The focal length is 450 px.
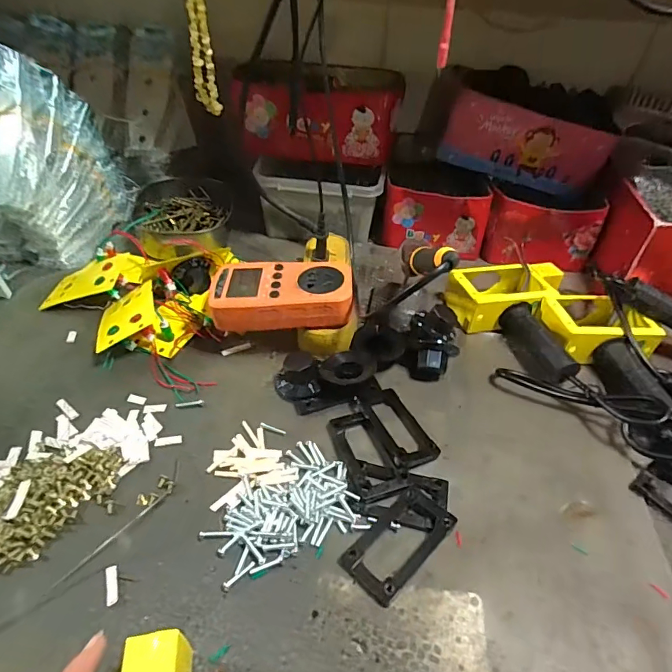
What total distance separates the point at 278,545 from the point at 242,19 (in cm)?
61.7

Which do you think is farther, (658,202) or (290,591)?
(658,202)

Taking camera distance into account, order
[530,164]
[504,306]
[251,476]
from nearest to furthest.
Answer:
1. [251,476]
2. [504,306]
3. [530,164]

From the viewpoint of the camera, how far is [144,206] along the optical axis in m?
0.607

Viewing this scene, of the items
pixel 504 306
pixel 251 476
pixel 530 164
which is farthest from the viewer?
pixel 530 164

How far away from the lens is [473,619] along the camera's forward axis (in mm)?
275

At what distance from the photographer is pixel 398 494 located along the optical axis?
33.2cm

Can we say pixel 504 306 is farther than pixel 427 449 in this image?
Yes

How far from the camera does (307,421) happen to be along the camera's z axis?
1.258 ft

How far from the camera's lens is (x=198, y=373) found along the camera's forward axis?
42.6 cm

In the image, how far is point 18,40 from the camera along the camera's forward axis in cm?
61.1

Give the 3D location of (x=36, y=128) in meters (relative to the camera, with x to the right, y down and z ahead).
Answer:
(-0.321, -0.222, 0.488)

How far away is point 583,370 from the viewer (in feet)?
1.479

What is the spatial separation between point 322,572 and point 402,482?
86mm

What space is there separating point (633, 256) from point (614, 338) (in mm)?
111

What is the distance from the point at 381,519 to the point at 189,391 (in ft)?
0.662

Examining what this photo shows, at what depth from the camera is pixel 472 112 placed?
551mm

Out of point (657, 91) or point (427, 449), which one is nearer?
point (427, 449)

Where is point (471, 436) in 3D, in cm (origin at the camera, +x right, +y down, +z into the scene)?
(11.4, 8.5, 38.3)

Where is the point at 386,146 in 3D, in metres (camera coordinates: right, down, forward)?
(0.066, -0.249, 0.597)

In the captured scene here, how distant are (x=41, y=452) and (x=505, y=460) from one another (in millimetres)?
361

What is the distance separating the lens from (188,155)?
62.5cm

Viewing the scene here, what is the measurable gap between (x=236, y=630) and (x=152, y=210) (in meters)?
0.517
